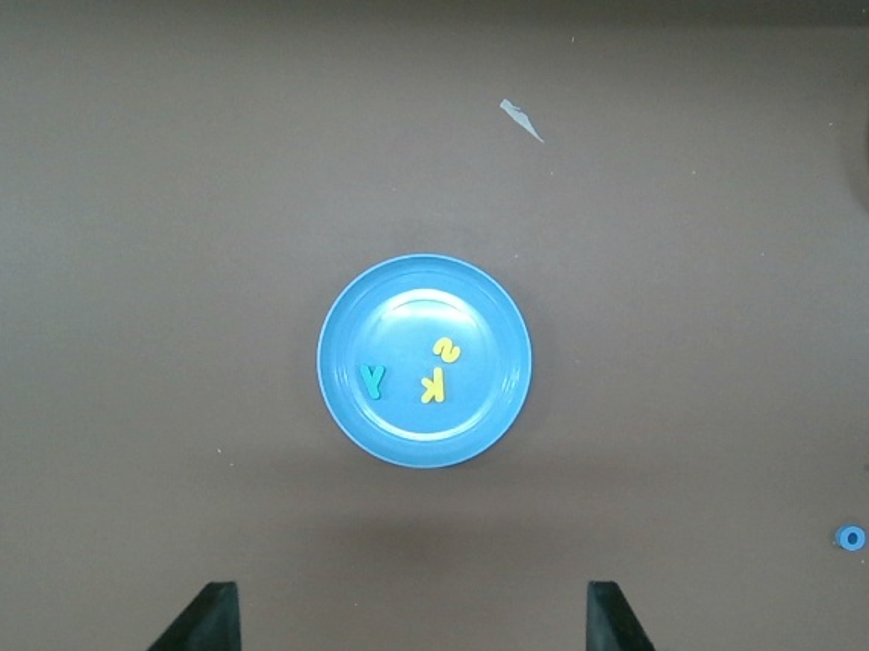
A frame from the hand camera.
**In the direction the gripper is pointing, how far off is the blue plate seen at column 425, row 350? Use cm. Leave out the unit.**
40.2

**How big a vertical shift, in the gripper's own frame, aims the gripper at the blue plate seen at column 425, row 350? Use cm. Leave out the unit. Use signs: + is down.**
-4.7

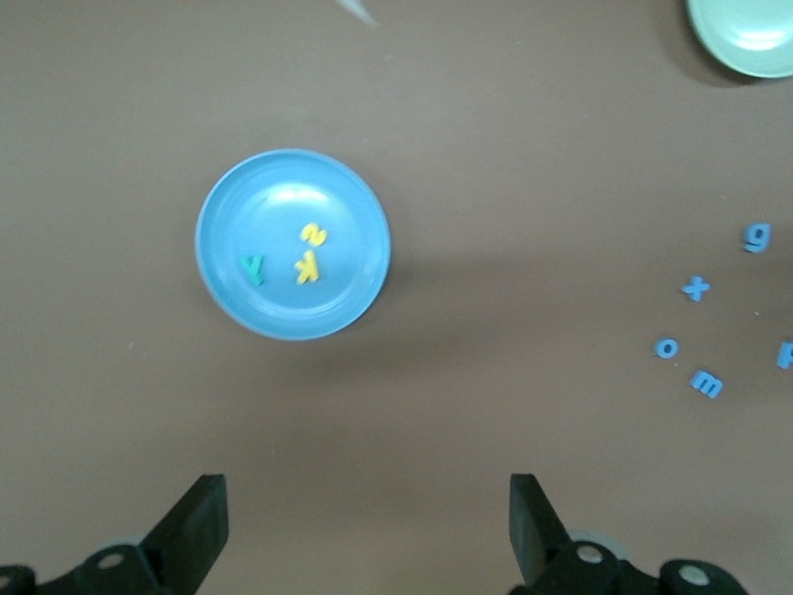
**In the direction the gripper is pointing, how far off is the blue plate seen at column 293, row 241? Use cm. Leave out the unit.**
35.9

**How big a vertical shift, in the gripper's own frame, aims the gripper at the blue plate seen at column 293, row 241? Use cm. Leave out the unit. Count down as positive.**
-9.7

